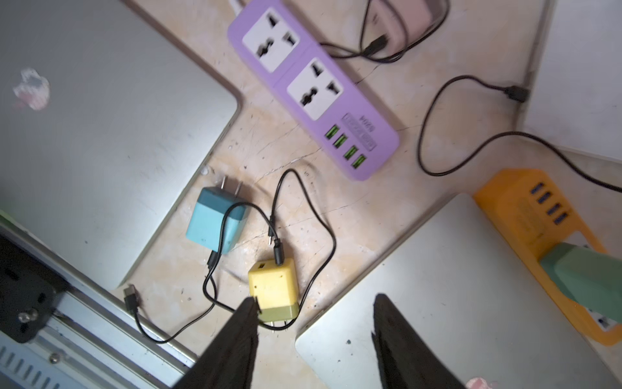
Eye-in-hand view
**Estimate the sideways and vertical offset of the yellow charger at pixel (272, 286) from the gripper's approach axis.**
The gripper should go 0.036 m to the left and 0.066 m down.

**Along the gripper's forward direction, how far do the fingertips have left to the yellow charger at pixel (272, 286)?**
Approximately 0.073 m.

